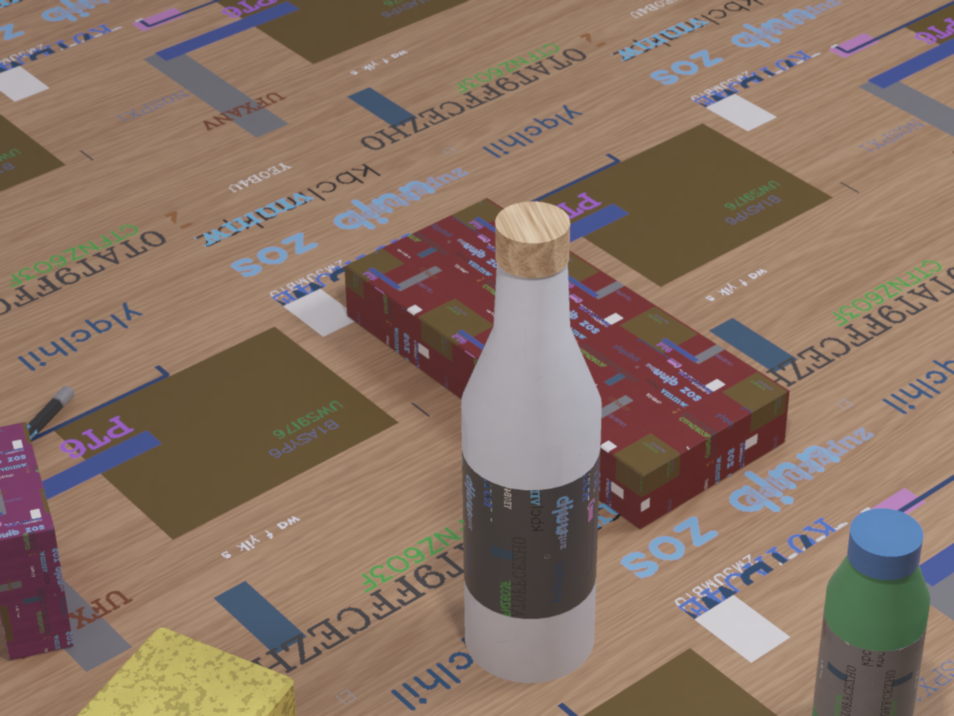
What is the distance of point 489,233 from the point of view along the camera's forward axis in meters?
1.257

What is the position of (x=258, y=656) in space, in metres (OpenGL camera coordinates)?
(-0.100, -0.137, -1.046)

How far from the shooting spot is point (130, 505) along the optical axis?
1.131 meters

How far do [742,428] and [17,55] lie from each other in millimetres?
608

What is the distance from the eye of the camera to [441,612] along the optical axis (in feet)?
3.505

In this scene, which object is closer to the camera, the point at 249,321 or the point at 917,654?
the point at 917,654

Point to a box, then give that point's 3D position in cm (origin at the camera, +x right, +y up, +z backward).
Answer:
(627,345), at (7.8, 0.6, -117.4)

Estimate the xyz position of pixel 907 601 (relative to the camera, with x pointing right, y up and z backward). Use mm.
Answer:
(178, -101, -940)

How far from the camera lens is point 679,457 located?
3.626ft

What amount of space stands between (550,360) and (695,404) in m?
0.213

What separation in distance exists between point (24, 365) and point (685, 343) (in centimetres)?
35.5

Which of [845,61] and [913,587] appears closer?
[913,587]

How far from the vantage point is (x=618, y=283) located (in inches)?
47.95

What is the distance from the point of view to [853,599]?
94.3 cm

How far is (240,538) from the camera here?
111.1cm

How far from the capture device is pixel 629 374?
1.155 m

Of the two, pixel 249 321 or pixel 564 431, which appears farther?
pixel 249 321

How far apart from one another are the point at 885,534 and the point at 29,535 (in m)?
0.372
